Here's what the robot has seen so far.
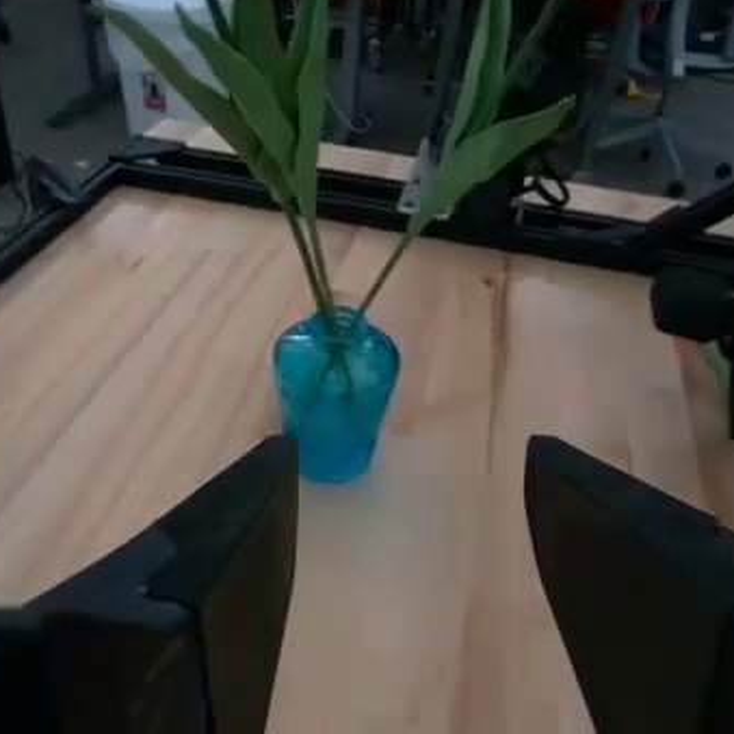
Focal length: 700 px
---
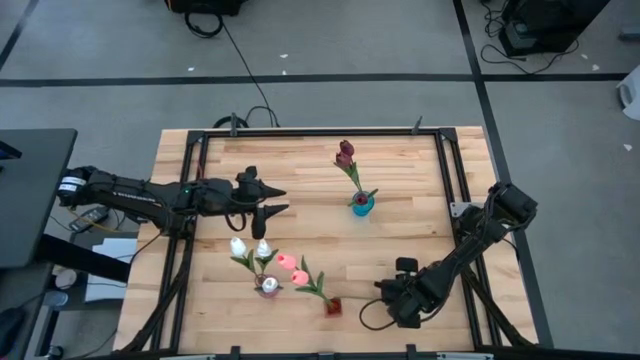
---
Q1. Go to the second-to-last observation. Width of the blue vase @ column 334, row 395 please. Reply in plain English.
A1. That'd be about 6.1 cm.

